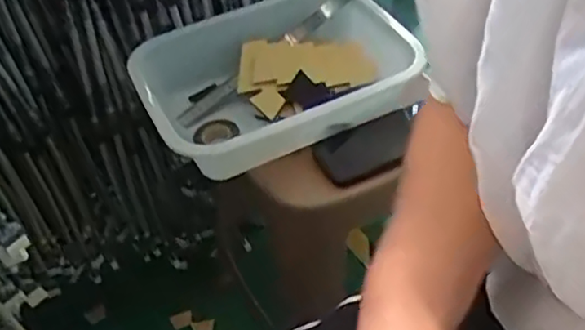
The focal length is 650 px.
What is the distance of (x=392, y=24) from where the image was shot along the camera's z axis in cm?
82.3

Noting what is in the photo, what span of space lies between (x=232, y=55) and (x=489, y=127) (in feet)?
2.074

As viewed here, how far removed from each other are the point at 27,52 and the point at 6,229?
0.374m

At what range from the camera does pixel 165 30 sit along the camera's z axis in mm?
869

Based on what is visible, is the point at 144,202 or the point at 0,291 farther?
the point at 144,202

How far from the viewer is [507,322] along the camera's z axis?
383mm

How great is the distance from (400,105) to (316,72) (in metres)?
0.115

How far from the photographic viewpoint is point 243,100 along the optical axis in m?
0.852

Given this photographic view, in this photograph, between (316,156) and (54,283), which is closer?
(316,156)

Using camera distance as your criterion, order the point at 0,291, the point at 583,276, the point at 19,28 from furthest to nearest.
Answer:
1. the point at 19,28
2. the point at 0,291
3. the point at 583,276

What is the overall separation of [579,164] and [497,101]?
0.052m

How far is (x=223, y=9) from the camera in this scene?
883 mm

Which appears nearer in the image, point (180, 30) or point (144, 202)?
point (180, 30)

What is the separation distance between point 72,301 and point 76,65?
17.14 inches

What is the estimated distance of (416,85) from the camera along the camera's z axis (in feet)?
2.567

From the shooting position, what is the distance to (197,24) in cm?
85.7

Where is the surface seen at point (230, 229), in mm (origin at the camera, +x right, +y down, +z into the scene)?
(-118, 122, 1242)

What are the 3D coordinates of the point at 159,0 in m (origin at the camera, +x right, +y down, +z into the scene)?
(-0.171, -0.211, 0.832)

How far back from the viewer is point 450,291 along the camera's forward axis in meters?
0.316

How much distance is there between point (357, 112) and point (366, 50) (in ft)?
0.362

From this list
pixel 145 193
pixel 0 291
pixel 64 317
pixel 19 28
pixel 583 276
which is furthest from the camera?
pixel 64 317

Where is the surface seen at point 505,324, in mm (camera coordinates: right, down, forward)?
(127, 95, 382)

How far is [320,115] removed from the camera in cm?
73.4
